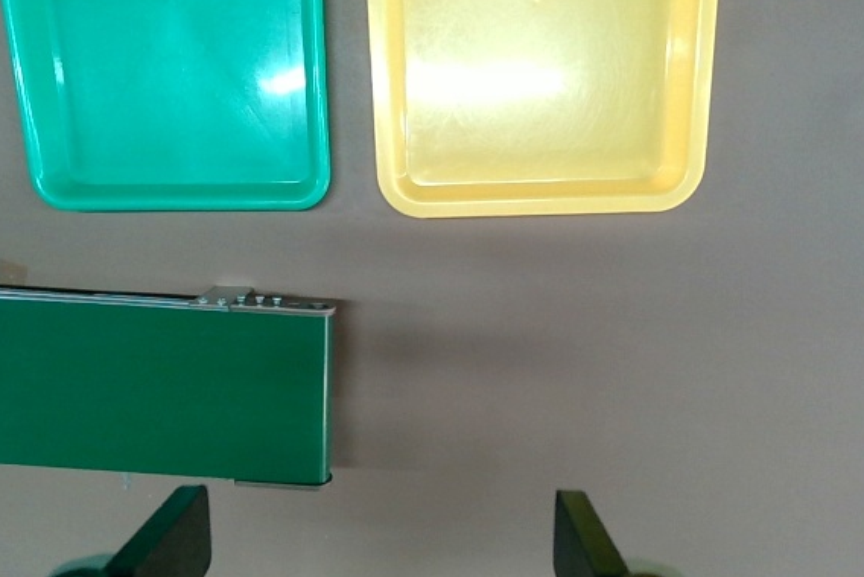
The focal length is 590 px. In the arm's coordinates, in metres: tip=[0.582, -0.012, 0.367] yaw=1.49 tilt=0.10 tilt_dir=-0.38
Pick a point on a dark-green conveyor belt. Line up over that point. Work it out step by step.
Dark-green conveyor belt: at (120, 379)
Where the gripper would land: (421, 271)
Error right in the picture ≈ -0.248 m
Error up in the picture ≈ -0.076 m
Picture right, in the arm's axes = (cos(yaw), sin(yaw)) = (cos(1.49), sin(1.49)) = (0.081, 0.997)
Picture up, in the arm's axes = (-sin(yaw), cos(yaw)) = (-0.997, 0.081)
Move = error right × picture right + error up × picture up = -0.248 × (0.081, 0.997) + (-0.076) × (-0.997, 0.081) = (0.056, -0.253) m
Target = tip + move = (0.582, -0.012) + (0.056, -0.253) = (0.638, -0.265) m
Length of the move = √(0.056² + (-0.253)²) = 0.259 m
Lined up before the move (within 0.02 m)? 0.259 ≥ 0.02, so no
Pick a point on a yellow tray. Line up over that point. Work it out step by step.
Yellow tray: at (545, 58)
Where the gripper would land: (421, 271)
Error right in the picture ≈ 0.104 m
Error up in the picture ≈ 0.176 m
Picture right, in the arm's axes = (cos(yaw), sin(yaw)) = (cos(1.49), sin(1.49)) = (0.081, 0.997)
Picture up, in the arm's axes = (-sin(yaw), cos(yaw)) = (-0.997, 0.081)
Move = error right × picture right + error up × picture up = 0.104 × (0.081, 0.997) + 0.176 × (-0.997, 0.081) = (-0.167, 0.118) m
Target = tip + move = (0.582, -0.012) + (-0.167, 0.118) = (0.415, 0.106) m
Length of the move = √((-0.167)² + 0.118²) = 0.204 m
Lined up before the move (within 0.02 m)? 0.204 ≥ 0.02, so no
